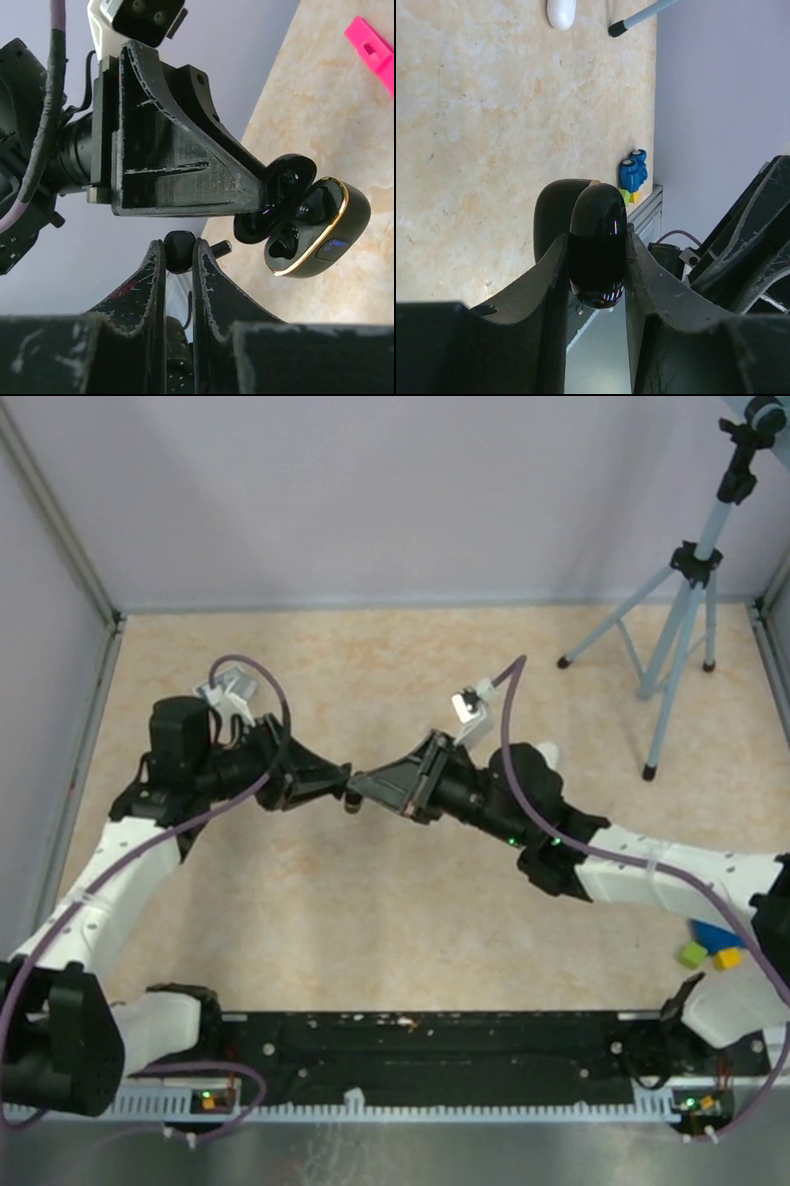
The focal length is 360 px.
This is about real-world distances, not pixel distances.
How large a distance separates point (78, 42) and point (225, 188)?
0.497 meters

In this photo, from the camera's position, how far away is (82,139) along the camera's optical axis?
0.236m

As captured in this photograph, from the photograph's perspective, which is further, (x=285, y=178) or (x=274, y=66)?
(x=274, y=66)

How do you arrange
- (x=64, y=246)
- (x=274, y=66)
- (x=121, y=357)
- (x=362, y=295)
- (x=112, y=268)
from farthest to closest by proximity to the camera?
(x=112, y=268), (x=64, y=246), (x=274, y=66), (x=362, y=295), (x=121, y=357)

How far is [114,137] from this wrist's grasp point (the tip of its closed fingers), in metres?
0.087

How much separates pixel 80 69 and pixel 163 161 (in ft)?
1.477

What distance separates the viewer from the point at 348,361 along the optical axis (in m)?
0.032

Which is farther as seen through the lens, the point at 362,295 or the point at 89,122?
the point at 362,295

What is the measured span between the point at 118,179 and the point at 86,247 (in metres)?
0.533

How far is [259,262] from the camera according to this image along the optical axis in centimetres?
50.0

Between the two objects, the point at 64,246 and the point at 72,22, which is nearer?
the point at 72,22

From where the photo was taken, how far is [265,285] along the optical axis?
475 millimetres

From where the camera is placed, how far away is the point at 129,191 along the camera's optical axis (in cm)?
19.6

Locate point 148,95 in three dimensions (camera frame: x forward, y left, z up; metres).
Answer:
(0.190, 0.026, 0.055)

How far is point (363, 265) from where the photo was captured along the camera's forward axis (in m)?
0.351

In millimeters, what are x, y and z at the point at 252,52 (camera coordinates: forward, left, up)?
(641, -99, 260)

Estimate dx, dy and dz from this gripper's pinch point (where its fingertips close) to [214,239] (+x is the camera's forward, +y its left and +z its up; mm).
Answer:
(486, -35, -54)

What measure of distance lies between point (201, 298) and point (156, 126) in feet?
0.433

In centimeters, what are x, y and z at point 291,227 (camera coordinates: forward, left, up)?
(16.8, -4.5, -1.4)

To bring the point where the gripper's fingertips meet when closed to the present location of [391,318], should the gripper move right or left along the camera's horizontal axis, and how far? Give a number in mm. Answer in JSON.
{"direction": "right", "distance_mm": 176}

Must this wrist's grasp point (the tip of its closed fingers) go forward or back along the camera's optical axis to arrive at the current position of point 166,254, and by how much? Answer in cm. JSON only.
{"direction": "back", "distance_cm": 2.3}

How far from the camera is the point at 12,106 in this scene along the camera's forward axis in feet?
0.768

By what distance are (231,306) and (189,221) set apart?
0.654 meters

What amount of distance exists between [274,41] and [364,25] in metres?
0.237

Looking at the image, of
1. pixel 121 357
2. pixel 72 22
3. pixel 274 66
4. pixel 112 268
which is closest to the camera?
pixel 121 357

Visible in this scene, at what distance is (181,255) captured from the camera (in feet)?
0.417

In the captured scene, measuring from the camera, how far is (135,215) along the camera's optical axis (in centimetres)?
19.3
